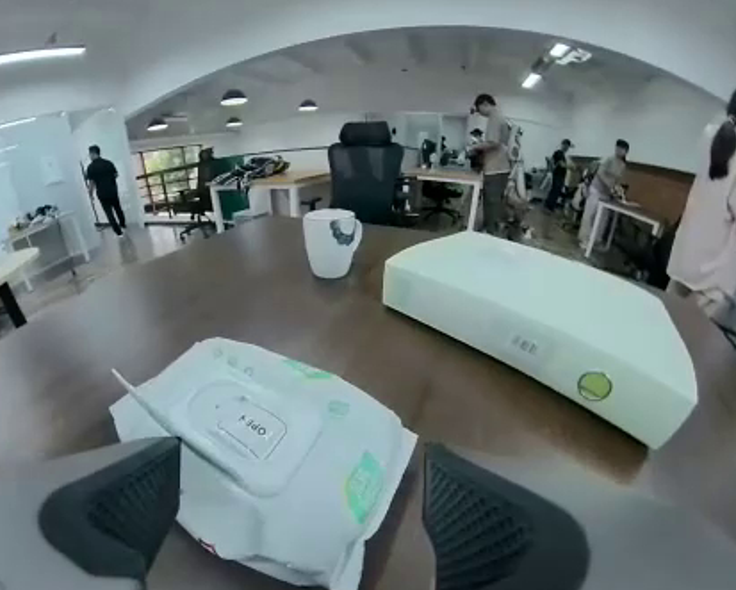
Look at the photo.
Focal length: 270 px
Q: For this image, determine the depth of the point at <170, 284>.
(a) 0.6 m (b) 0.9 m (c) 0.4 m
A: (c) 0.4 m
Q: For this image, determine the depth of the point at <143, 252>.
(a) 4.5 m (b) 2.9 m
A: (b) 2.9 m
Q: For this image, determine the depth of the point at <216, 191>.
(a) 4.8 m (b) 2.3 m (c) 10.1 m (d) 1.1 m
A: (b) 2.3 m
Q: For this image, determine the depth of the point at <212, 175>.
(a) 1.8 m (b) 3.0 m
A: (b) 3.0 m
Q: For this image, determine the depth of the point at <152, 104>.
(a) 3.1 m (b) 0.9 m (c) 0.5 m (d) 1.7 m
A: (a) 3.1 m
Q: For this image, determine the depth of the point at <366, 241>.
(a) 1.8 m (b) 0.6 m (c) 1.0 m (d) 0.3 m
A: (b) 0.6 m
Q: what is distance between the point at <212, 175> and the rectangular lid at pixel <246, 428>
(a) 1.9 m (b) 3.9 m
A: (b) 3.9 m
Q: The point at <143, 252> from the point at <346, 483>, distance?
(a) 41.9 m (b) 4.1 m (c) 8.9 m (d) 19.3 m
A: (b) 4.1 m
